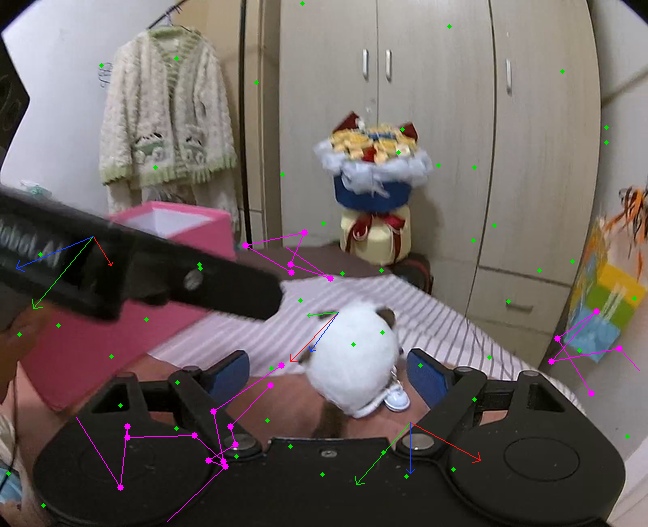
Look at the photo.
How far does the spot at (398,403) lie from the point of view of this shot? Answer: The camera sees the spot at (398,403) at a depth of 21.9 centimetres.
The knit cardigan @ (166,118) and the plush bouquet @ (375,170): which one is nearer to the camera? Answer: For the knit cardigan @ (166,118) versus the plush bouquet @ (375,170), closer to the camera is the plush bouquet.
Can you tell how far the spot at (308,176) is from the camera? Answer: From the lens, the spot at (308,176) is about 98.1 centimetres away.
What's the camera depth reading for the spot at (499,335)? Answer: The spot at (499,335) lies at roughly 92.7 centimetres from the camera.
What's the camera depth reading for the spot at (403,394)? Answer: The distance from the camera to the spot at (403,394) is 22.4 centimetres.
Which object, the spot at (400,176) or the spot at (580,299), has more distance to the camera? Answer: Of the spot at (400,176) and the spot at (580,299), the camera is farther from the spot at (400,176).
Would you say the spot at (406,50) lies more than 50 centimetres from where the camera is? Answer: yes
